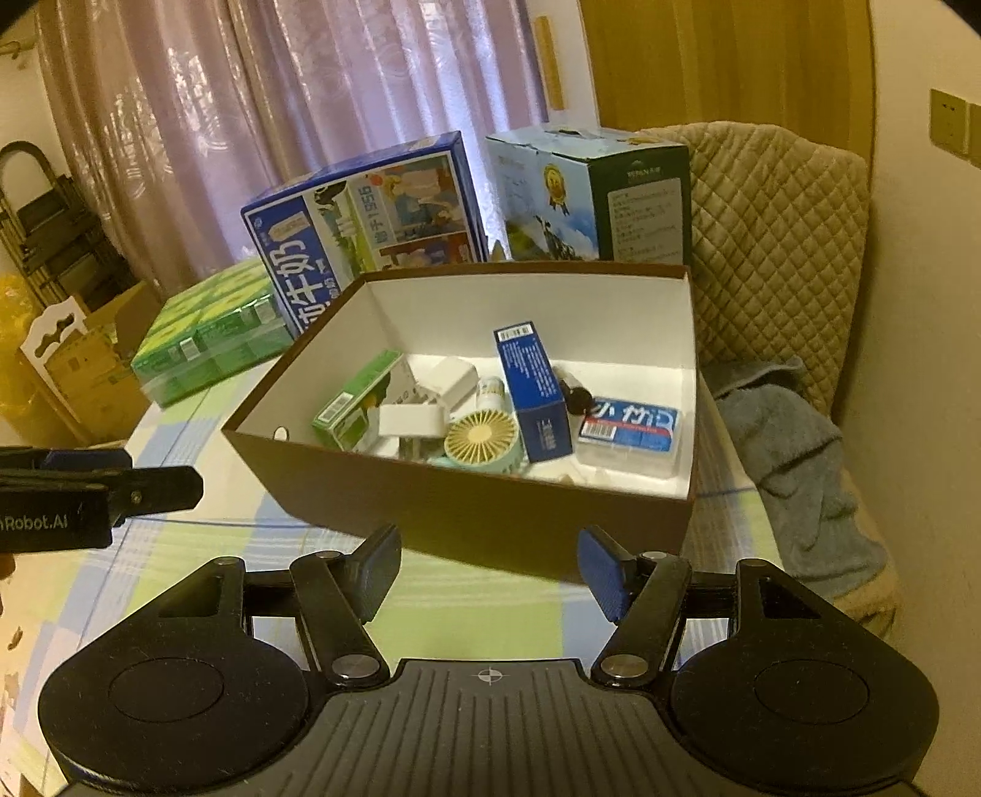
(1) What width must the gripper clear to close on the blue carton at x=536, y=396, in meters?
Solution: 0.038m
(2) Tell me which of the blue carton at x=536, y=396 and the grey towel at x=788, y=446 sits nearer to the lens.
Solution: The blue carton
